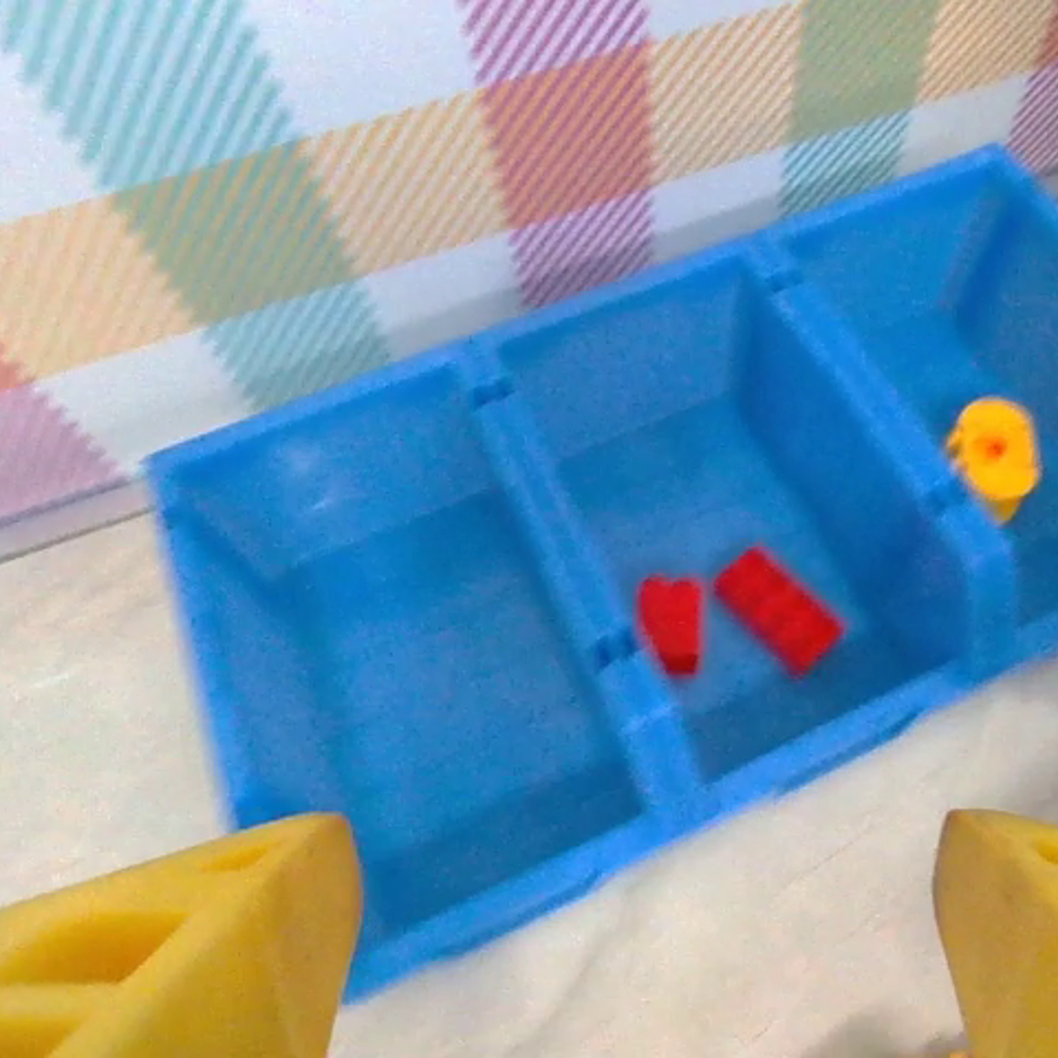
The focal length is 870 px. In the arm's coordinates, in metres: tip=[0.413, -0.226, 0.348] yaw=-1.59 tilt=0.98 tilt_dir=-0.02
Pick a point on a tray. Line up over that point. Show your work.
Tray: pixel (389, 640)
Spot straight below the gripper: (651, 991)
Error right in the image: about -0.134 m
Error up in the image: about 0.164 m
Image right, in the arm's axes = (cos(yaw), sin(yaw)) = (cos(-1.59), sin(-1.59)) = (-0.019, -1.000)
Image up, in the arm's axes = (-sin(yaw), cos(yaw)) = (1.000, -0.019)
Move = error right * image right + error up * image up = -0.134 * (-0.019, -1.000) + 0.164 * (1.000, -0.019) = (0.167, 0.131) m
Goal = tip + move = (0.413, -0.226) + (0.167, 0.131) = (0.580, -0.095) m
Distance to move = sqrt(0.167^2 + 0.131^2) = 0.212 m
Lined up to begin with (within 0.02 m)? 0.212 >= 0.02, so no
